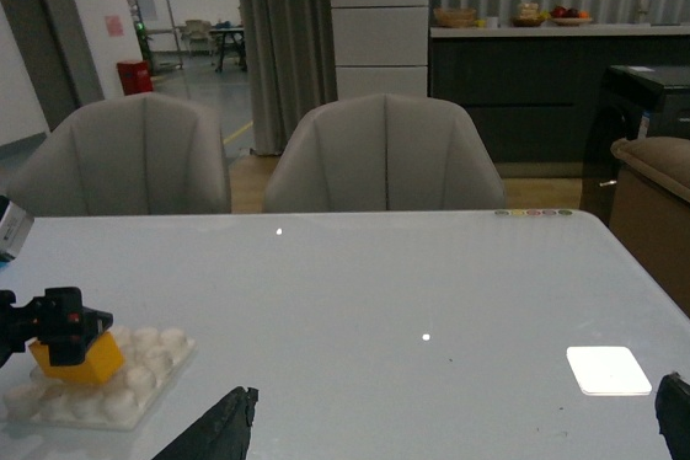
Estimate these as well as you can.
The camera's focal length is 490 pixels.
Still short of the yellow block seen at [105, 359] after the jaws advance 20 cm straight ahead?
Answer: yes
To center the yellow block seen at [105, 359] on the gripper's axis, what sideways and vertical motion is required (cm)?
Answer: It's 27.5 cm left and 21.5 cm down.
